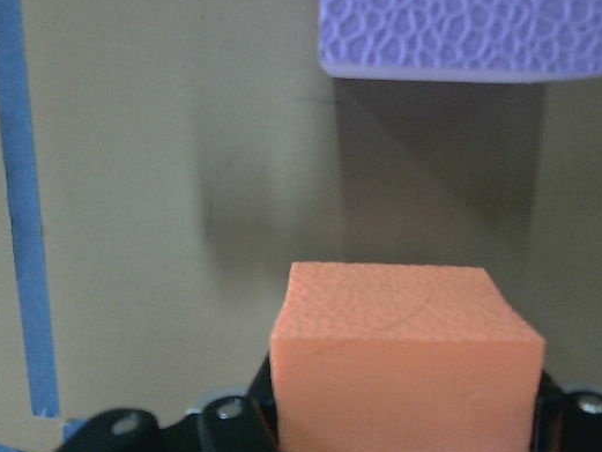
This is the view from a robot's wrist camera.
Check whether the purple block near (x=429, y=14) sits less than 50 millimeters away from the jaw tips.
no

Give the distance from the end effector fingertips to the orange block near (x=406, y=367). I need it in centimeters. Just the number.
4.6

